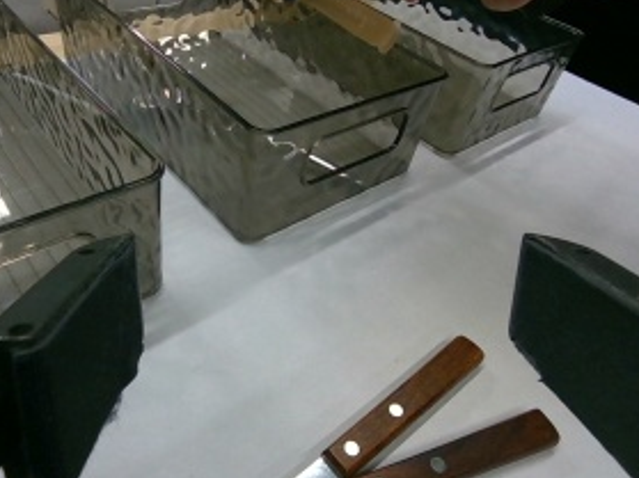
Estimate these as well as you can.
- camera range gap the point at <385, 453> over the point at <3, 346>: 14.9 cm.
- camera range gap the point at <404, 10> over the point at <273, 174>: 27.7 cm.
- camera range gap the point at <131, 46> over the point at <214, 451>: 9.5 cm.
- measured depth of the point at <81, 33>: 34.3 cm.
